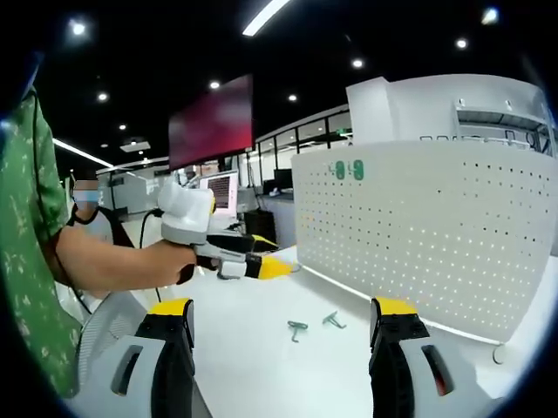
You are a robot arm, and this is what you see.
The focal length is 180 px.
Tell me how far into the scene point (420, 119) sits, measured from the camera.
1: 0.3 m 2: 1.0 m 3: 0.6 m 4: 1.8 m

4: 1.8 m

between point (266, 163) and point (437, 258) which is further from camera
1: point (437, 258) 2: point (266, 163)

2: point (266, 163)

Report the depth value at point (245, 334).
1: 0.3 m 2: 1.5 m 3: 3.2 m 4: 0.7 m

1: 0.3 m

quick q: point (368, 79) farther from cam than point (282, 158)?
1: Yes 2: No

2: No

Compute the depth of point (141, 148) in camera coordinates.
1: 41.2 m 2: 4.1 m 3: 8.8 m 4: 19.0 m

2: 4.1 m

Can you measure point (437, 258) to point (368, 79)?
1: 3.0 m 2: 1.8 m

1: 3.0 m

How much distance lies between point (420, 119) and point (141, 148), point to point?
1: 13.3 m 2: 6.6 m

2: 6.6 m

